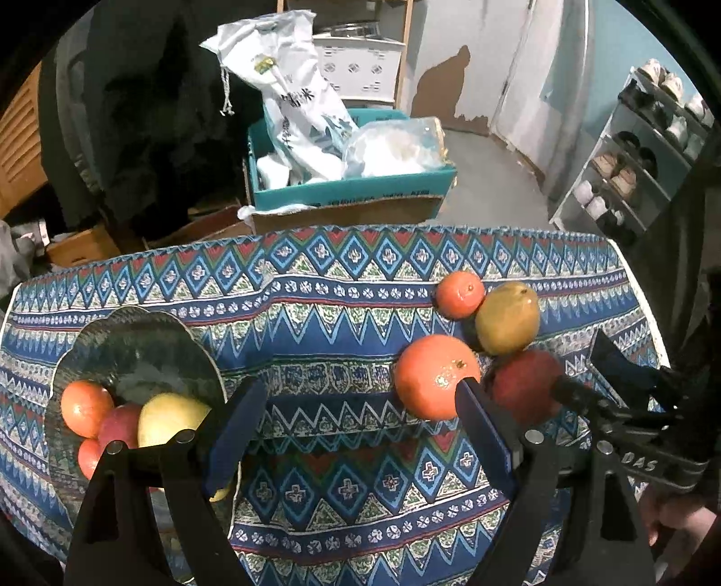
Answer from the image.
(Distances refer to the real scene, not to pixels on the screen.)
(1) Please estimate how far pixel (426, 261) lies from pixel (511, 96). A rough figure will do.
Solution: About 172 cm apart.
(2) Please estimate how far pixel (319, 116) lies from pixel (555, 430). A rough figure will do.
Solution: About 54 cm apart.
(3) Please estimate how far pixel (207, 450) lies from pixel (497, 292). A rough figure will do.
Solution: About 23 cm apart.
(4) Can you tell how far pixel (511, 96) is from the camera? A rough figure will do.
Solution: Somewhere near 113 cm.
(5) Seen from the camera, which is farther off, pixel (426, 261) or pixel (207, 450)?
Solution: Farther: pixel (426, 261)
(6) For this image, is pixel (555, 430) less than 13 cm away from the camera?
Solution: no
(7) Report the depth value at pixel (319, 116). A rough figure will do.
Solution: Approximately 38 cm.
